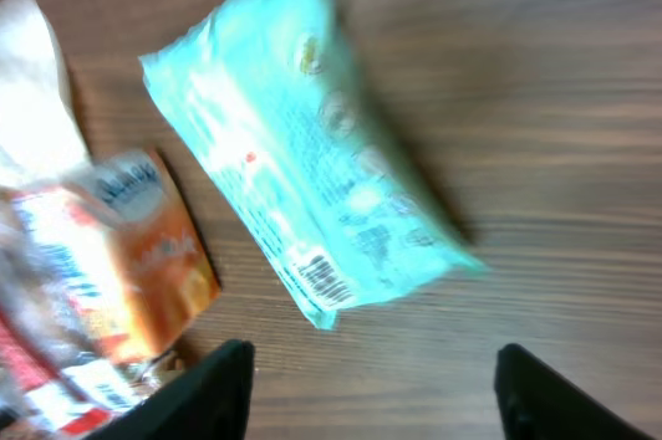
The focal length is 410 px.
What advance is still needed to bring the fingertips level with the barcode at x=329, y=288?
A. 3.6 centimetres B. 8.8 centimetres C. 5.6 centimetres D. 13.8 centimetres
C. 5.6 centimetres
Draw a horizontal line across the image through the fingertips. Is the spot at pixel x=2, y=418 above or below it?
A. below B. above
A. below
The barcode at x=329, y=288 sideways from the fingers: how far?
left: 1.9 centimetres
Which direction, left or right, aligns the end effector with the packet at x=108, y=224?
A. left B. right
A. left
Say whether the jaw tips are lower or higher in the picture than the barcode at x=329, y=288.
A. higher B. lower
B. lower
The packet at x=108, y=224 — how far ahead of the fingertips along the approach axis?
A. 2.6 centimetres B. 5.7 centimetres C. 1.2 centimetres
B. 5.7 centimetres
